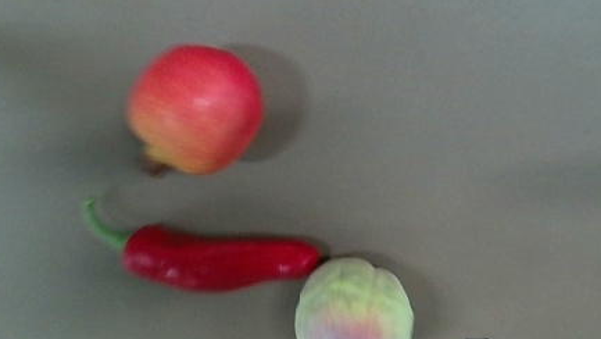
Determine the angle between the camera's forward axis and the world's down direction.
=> Approx. 19°
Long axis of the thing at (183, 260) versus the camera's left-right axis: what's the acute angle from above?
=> Approx. 6°
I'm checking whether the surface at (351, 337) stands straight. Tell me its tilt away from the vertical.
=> Approx. 81°
